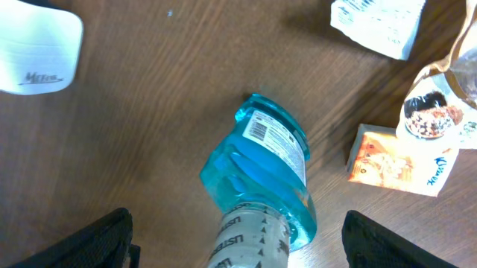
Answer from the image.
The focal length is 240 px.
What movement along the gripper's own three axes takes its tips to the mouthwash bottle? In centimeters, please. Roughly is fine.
right 1cm, up 0cm, forward 3cm
